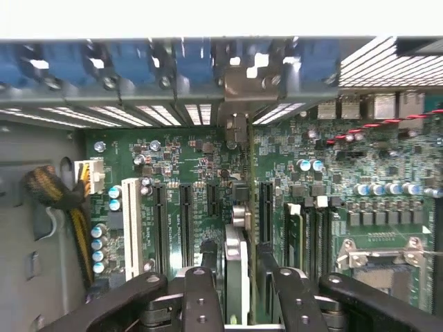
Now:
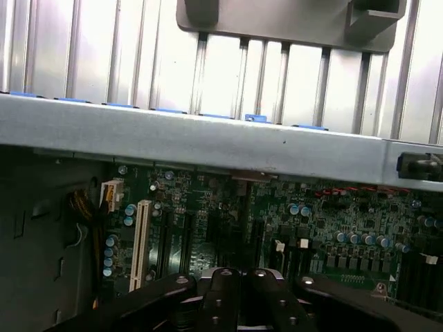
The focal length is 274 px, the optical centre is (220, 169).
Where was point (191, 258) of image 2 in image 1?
[194, 238]
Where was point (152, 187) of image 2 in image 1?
[137, 161]
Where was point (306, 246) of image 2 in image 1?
[325, 204]
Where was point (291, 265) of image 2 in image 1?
[310, 230]
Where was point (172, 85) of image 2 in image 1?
hidden
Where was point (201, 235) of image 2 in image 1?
[202, 210]
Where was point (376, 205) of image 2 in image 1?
[397, 148]
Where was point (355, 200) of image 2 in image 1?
[372, 145]
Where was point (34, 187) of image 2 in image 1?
out of view
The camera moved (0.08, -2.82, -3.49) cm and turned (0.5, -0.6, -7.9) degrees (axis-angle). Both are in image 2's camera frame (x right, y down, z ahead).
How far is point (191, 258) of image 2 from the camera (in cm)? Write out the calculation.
In image 1: (194, 238)
Lens distortion: small
Corrected for the turn = (194, 238) rotated by (-0.5, 0.6, 7.9) degrees = (187, 236)
Shift in y = 236 - 258 = -22 px
Pixels from centre = 236 - 169 = 67 px
Depth = (focal length * move down - pixels from centre * move ahead) / shift = (274 * (-2.82) - 67 * (-3.49)) / (-22) = (-772.68 - (-233.83)) / (-22) = -538.85 / (-22) = 24.5 cm
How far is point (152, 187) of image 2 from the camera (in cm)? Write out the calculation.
In image 1: (137, 161)
Lens distortion: small
Corrected for the turn = (137, 161) rotated by (-0.5, 0.6, 7.9) degrees = (142, 152)
Shift in y = 152 - 187 = -35 px
Pixels from centre = 152 - 169 = -17 px
Depth = (focal length * move down - pixels from centre * move ahead) / shift = (274 * (-2.82) - (-17) * (-3.49)) / (-35) = (-772.68 - 59.33) / (-35) = -832.01 / (-35) = 23.8 cm
